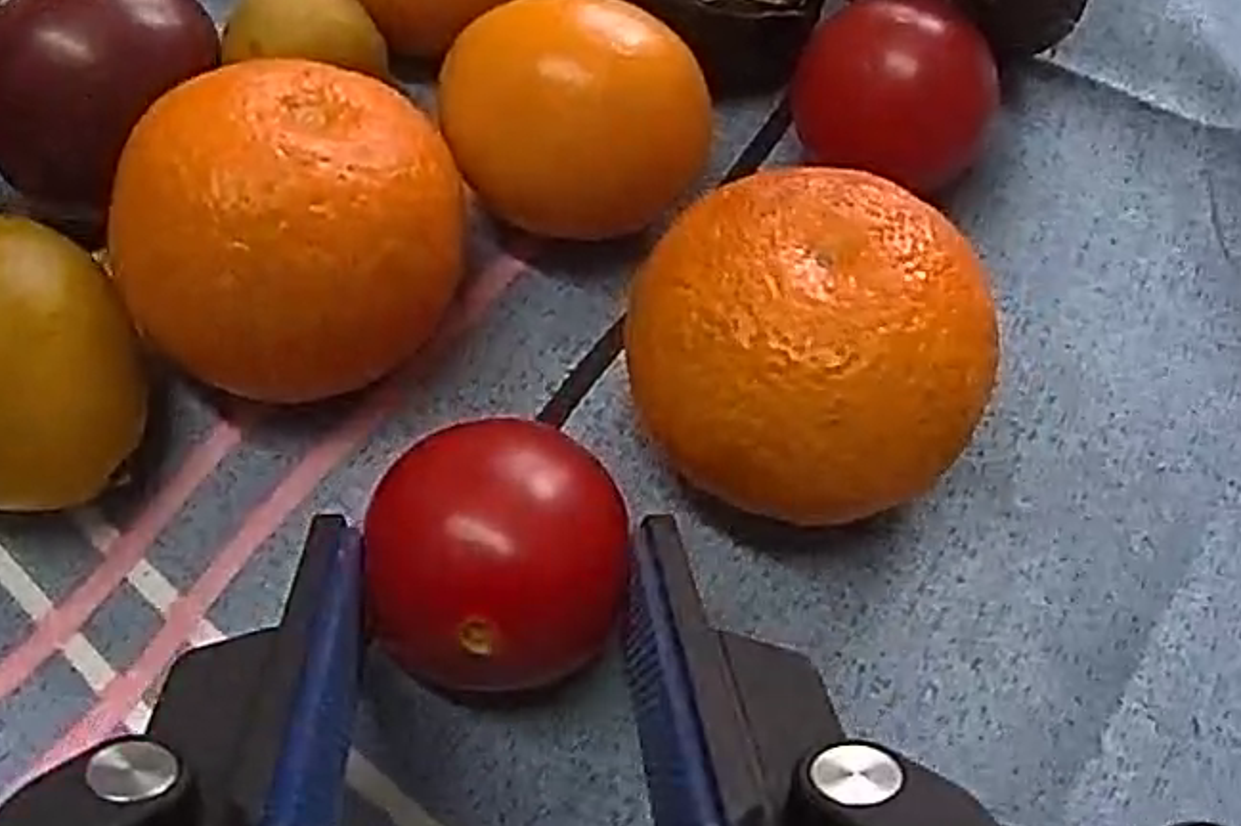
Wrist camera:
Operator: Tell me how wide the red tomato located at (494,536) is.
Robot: Probably around 2.7 centimetres.
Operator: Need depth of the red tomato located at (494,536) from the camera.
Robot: Roughly 11.4 centimetres from the viewpoint.
